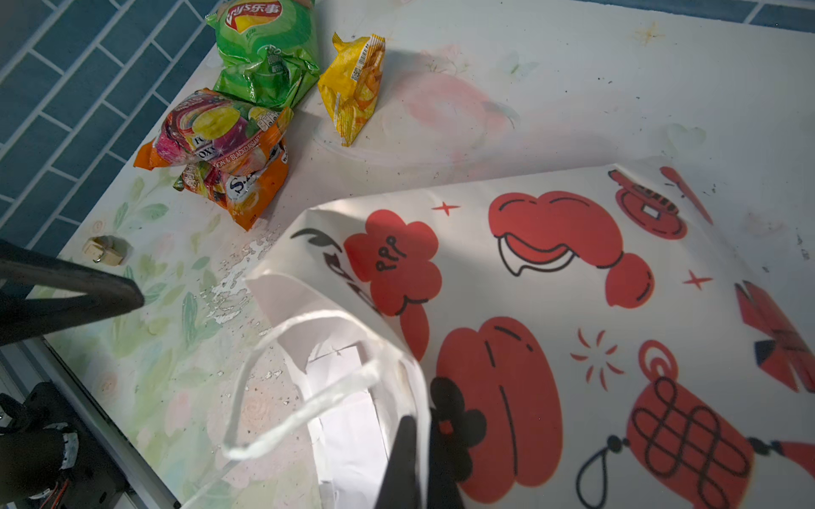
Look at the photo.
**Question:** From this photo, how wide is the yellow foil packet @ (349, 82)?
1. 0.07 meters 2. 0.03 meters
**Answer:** 1. 0.07 meters

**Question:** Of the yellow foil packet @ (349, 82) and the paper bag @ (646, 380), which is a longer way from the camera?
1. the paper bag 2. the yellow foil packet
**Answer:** 2. the yellow foil packet

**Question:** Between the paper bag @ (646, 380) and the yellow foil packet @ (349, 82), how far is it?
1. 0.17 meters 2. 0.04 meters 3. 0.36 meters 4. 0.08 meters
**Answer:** 3. 0.36 meters

